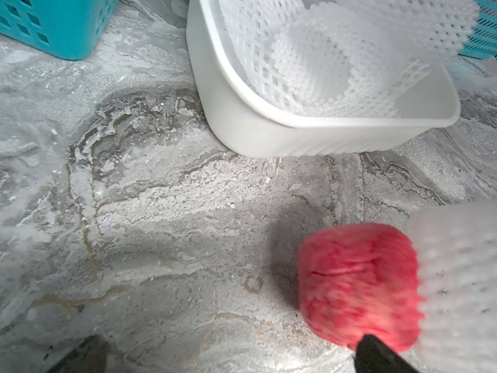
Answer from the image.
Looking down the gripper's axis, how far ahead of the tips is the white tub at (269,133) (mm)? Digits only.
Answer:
106
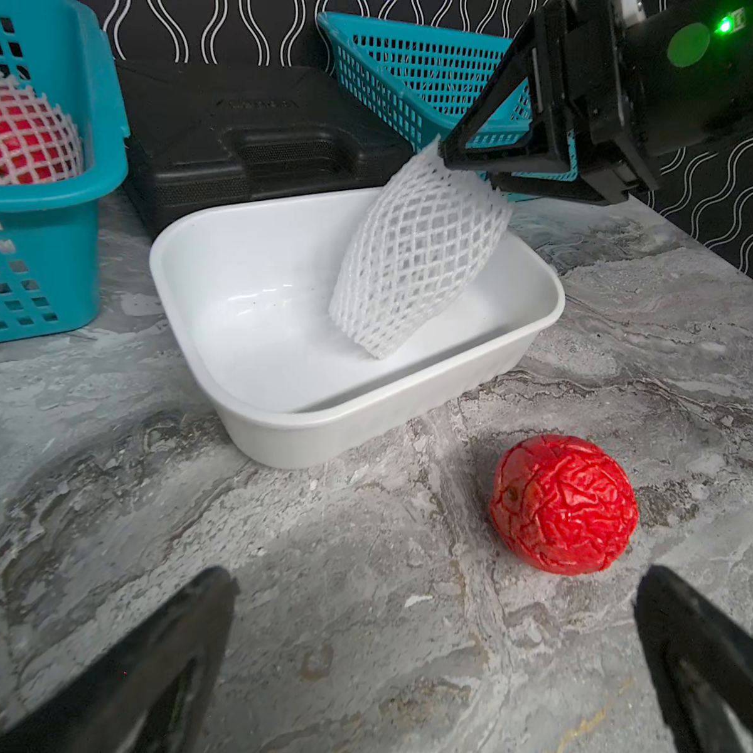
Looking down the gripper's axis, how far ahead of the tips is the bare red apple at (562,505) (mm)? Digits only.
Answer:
82
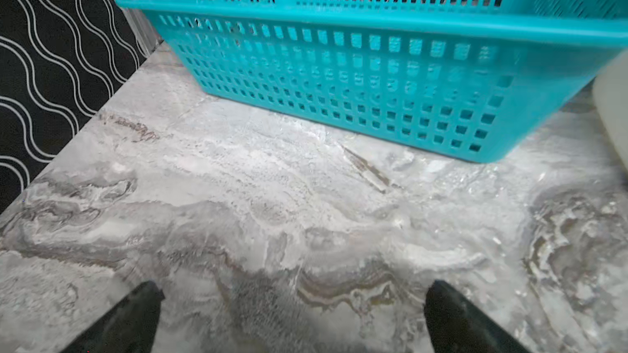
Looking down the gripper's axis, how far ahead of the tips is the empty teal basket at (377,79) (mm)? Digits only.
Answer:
116
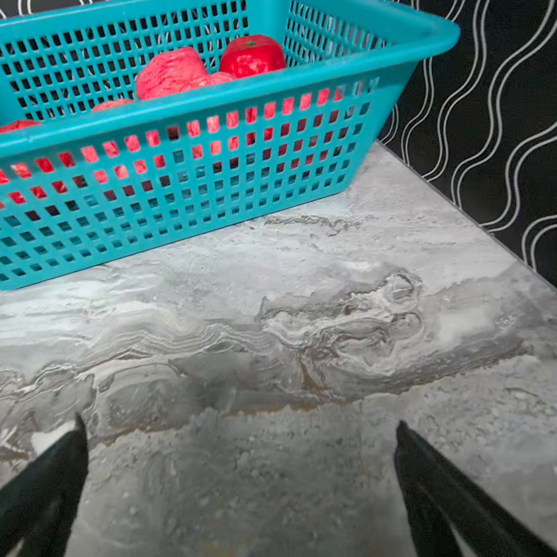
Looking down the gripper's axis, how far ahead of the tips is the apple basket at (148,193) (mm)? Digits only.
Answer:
129
